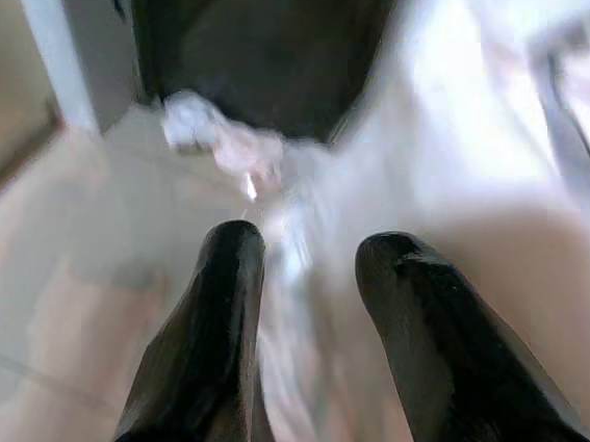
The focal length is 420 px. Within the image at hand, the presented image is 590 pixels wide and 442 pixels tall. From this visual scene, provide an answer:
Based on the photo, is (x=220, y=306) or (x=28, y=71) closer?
(x=220, y=306)

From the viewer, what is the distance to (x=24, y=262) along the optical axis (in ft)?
2.62

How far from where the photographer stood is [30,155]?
2.904 feet

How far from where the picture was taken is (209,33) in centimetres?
85.8

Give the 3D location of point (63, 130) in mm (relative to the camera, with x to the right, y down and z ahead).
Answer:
(-520, -204, 925)

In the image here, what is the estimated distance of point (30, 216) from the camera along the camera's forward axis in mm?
814

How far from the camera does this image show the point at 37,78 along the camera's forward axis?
84.5 cm

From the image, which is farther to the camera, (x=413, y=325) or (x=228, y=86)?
(x=228, y=86)

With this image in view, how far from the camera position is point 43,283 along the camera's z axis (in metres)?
0.80

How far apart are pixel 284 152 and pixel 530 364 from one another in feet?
2.90

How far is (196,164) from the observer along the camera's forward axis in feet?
2.91

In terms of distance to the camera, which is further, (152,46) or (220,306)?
(152,46)

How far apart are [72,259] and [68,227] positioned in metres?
0.07

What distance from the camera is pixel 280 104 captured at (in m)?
0.95

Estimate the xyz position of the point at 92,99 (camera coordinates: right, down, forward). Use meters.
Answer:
(-0.436, -0.261, 0.884)

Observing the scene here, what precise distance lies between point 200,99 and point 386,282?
966 mm

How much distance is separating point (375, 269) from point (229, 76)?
0.90 m

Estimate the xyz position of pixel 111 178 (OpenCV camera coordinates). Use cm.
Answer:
(-37.9, -8.8, 85.5)

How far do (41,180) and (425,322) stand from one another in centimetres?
94.2

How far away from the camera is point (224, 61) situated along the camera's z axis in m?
0.90

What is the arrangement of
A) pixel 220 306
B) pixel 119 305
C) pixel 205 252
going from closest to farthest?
pixel 220 306
pixel 205 252
pixel 119 305

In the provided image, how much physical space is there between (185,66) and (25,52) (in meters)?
0.31

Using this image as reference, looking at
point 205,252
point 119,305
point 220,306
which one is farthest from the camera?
point 119,305
